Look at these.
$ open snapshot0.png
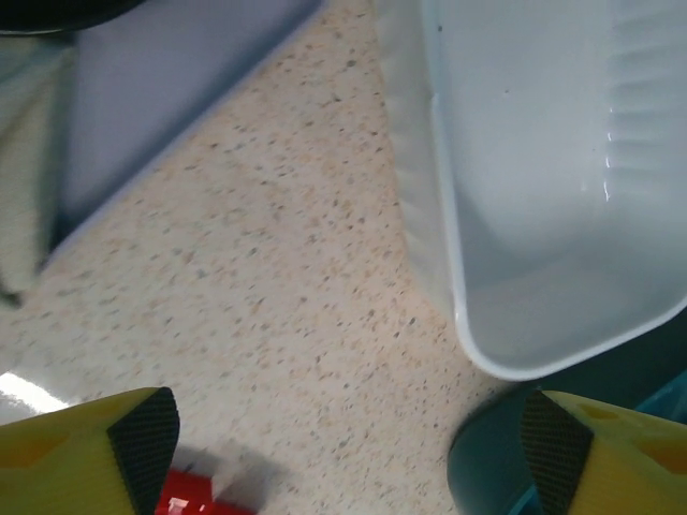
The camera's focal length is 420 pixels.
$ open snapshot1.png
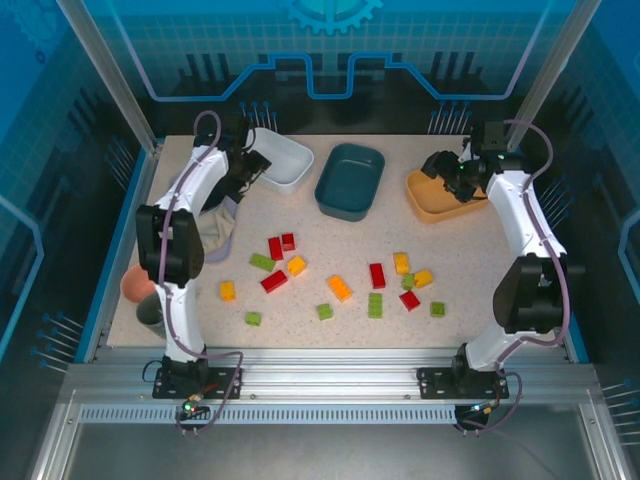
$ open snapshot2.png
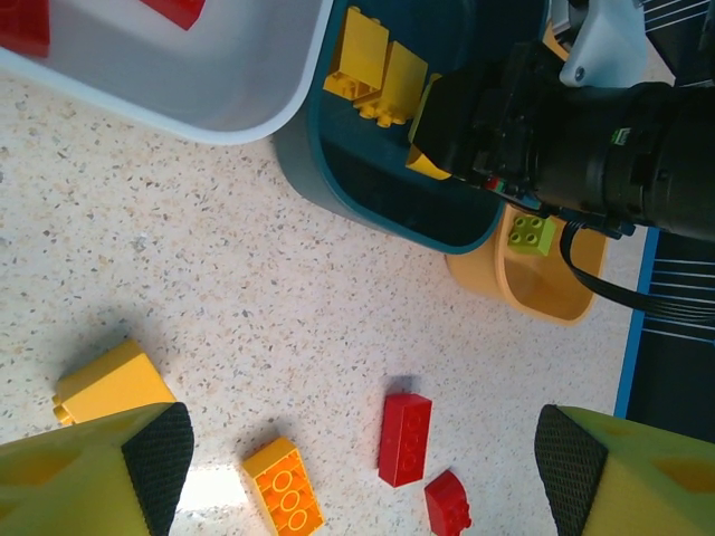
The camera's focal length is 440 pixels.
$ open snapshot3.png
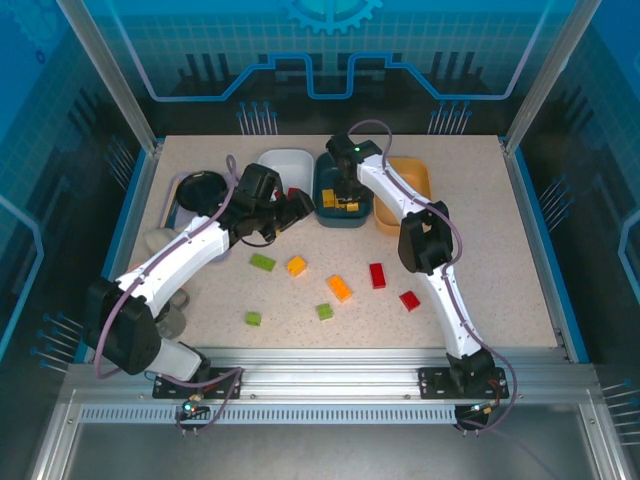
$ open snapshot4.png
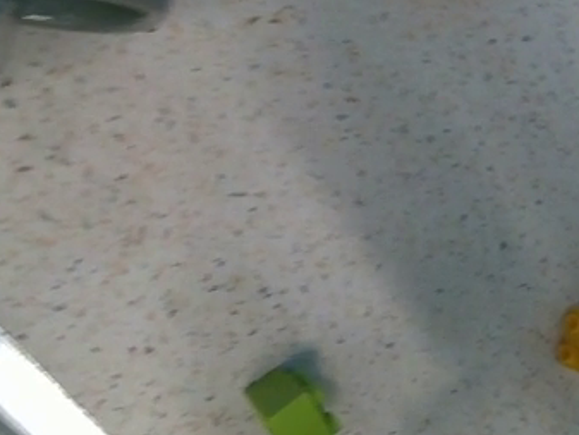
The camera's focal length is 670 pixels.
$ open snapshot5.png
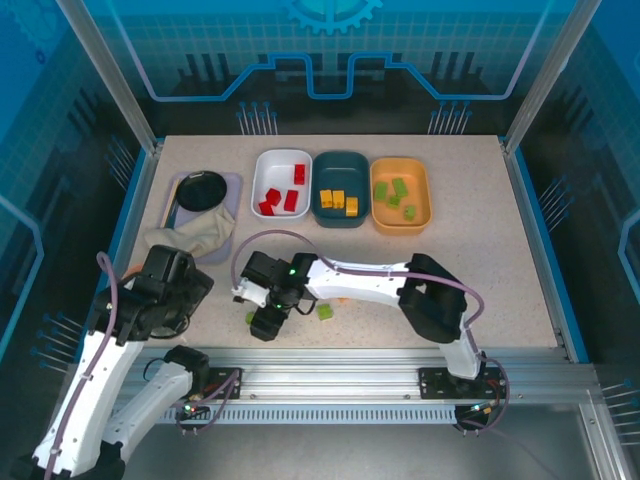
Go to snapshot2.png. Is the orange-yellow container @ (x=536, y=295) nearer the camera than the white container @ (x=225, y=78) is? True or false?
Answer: false
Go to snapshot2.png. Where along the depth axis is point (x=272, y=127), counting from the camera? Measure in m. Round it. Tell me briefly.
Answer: The depth of point (x=272, y=127) is 0.20 m.
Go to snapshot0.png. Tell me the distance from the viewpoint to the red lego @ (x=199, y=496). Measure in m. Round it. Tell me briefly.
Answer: The red lego @ (x=199, y=496) sits 0.21 m from the camera.
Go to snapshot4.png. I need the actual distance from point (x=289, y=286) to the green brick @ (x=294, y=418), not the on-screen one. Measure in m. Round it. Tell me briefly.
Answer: The straight-line distance between point (x=289, y=286) and the green brick @ (x=294, y=418) is 0.06 m.
